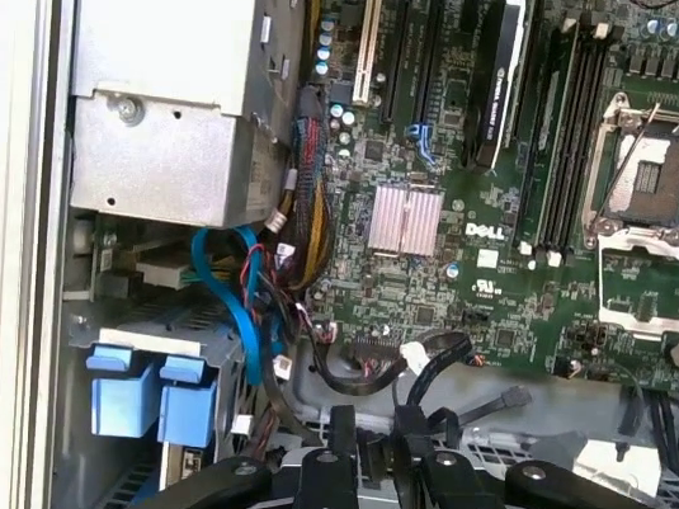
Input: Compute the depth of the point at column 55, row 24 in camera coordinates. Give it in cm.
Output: I'd estimate 18.4 cm.
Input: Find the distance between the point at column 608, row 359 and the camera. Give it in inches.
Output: That's 13.6 in.
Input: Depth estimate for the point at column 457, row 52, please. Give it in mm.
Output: It's roughly 324 mm from the lens.
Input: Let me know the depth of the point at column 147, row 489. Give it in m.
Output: It's about 0.287 m away.
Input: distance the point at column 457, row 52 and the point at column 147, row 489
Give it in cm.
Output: Close to 32.9 cm.
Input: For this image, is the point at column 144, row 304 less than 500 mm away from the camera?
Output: Yes
